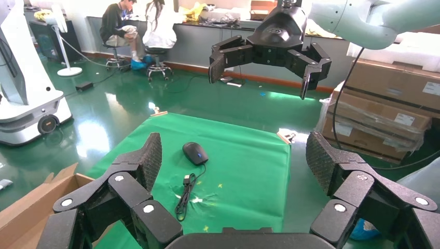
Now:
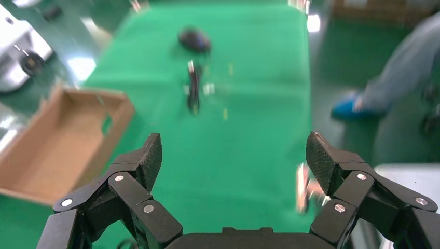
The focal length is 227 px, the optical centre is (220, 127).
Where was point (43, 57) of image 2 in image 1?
[61, 121]
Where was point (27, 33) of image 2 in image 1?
[57, 101]
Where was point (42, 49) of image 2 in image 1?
[64, 115]
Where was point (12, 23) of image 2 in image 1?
[49, 89]
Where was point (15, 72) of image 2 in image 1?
[30, 129]
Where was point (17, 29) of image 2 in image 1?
[51, 95]
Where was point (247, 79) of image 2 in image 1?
[232, 195]
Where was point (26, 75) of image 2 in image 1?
[38, 134]
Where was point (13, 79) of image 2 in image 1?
[24, 134]
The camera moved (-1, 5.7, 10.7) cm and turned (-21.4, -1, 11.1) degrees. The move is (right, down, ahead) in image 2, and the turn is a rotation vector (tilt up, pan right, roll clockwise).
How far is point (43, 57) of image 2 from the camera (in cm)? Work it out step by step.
In image 1: (61, 121)
Lens distortion: small
Without the rotation = (61, 121) rotated by (21.4, 1, -11.1) degrees = (52, 66)
Parallax in x = 52 - 43 = 9 px, too small to triangulate
Depth: about 203.5 cm
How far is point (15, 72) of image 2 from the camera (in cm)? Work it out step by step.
In image 1: (30, 129)
Lens distortion: small
Without the rotation = (30, 129) rotated by (21.4, 1, -11.1) degrees = (25, 80)
Parallax in x = 25 - 15 = 10 px
Pixels from centre = 25 - 220 = -195 px
Depth = (focal length * move right - pixels from centre * move ahead) / parallax = (227 * (-1) - (-195) * 10.7) / 10 = (-227 - (-2086.5)) / 10 = 1859.5 / 10 = 185.9 cm
